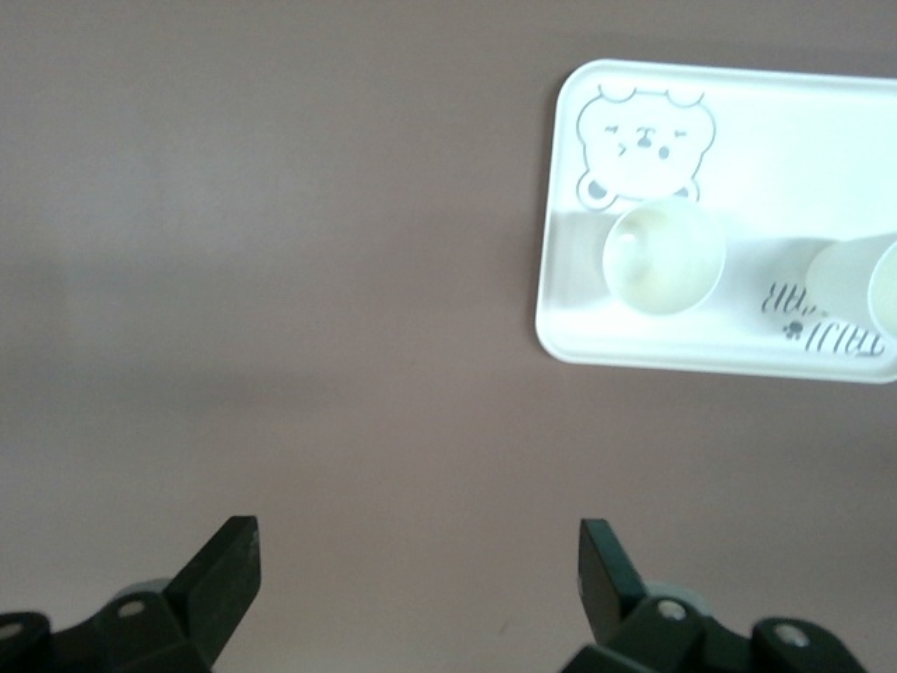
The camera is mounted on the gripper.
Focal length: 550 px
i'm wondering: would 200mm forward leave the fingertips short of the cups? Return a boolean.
true

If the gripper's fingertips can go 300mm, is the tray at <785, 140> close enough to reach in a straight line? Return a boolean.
false

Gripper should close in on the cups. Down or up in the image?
up

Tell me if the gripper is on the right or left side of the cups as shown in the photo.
left

